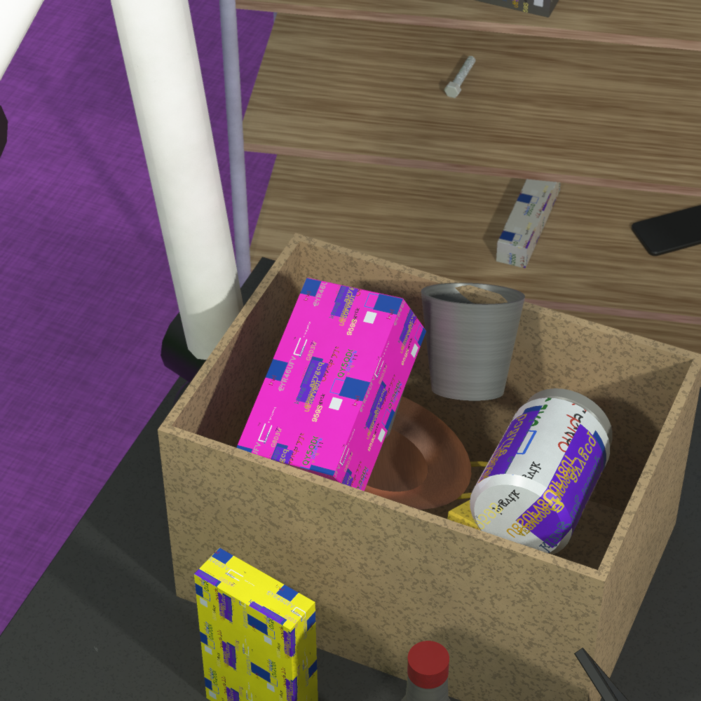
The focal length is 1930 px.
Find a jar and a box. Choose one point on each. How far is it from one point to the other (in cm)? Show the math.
Jar: at (543, 470), depth ≈ 153.0 cm
Box: at (334, 382), depth ≈ 155.5 cm
Gap across the image ≈ 18.0 cm
Depth gap = 155.5 - 153.0 = 2.5 cm
Total distance = sqrt(gap across the image^2 + depth gap^2) = sqrt(18.0^2 + 2.5^2) = 18.2 cm
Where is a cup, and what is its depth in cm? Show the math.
Pixel: (470, 340)
Opposite edges: (426, 341), (514, 341)
Size in pixels = 514 - 426 = 88 px
Real size ≈ 7.4 cm
Distance = focal length * real size / size in pixels = 1930 * 7.4 / 88 = 162.3 cm
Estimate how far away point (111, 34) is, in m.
3.51
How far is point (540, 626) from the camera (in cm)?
151.8
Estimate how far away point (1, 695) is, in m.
1.64
